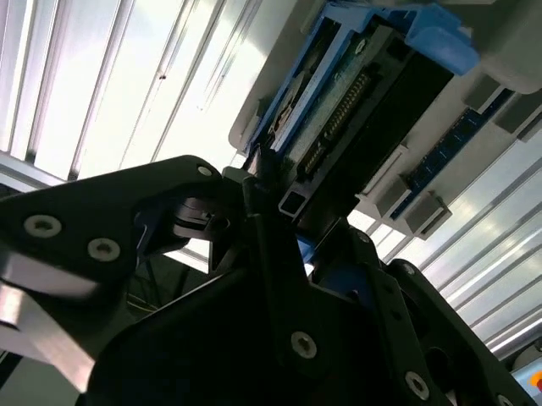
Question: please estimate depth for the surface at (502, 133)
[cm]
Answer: Around 27.4 cm.

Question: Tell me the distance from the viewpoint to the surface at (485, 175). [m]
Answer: Roughly 0.304 m.

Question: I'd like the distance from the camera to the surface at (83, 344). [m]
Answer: About 0.062 m from the camera.

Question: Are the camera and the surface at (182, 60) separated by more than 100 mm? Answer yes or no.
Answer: yes

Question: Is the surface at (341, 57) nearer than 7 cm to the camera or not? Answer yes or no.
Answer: no

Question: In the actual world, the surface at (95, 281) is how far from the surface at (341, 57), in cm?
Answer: Approximately 11.8 cm.

